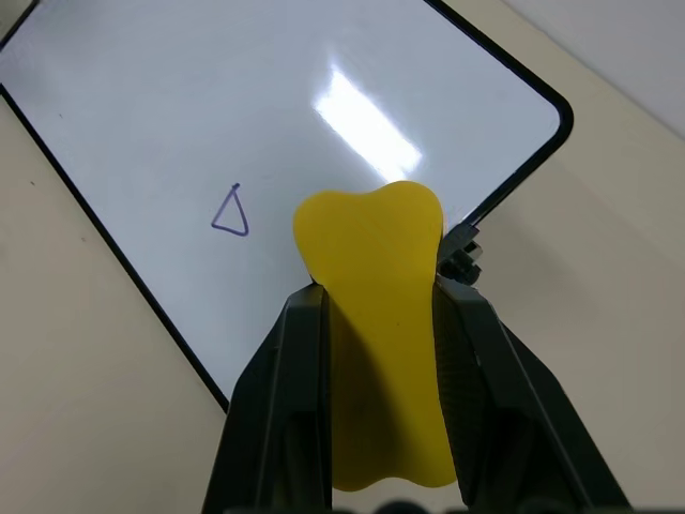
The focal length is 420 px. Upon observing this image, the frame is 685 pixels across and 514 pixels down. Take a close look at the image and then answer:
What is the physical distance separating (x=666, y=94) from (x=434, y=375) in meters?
0.23

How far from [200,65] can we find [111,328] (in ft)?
0.47

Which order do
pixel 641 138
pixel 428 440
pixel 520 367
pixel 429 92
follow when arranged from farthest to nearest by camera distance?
pixel 641 138 → pixel 429 92 → pixel 428 440 → pixel 520 367

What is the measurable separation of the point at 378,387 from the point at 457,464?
2.2cm

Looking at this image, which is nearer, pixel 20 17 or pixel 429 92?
pixel 429 92

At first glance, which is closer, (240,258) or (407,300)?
(407,300)

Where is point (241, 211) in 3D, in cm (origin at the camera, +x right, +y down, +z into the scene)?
(-4.6, -2.2, 20.4)

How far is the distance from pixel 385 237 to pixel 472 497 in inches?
2.11

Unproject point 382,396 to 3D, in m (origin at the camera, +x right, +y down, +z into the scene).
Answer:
(0.010, 0.030, 0.091)

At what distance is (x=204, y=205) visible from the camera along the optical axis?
8.28 inches

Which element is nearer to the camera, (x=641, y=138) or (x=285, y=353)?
(x=285, y=353)

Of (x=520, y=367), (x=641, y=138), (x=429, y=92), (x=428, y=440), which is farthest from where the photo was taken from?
(x=641, y=138)

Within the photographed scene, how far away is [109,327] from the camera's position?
0.22m

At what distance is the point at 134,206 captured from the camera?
22.3 cm

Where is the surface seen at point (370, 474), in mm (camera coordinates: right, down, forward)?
(7, 47, 90)

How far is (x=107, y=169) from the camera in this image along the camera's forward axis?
23.0 cm

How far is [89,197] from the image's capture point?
0.23 meters

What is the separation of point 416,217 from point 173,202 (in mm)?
156

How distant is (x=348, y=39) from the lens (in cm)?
18.4

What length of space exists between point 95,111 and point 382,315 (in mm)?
223

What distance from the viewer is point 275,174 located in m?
0.20

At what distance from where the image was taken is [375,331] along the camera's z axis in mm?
93

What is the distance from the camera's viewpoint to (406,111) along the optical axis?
171 millimetres
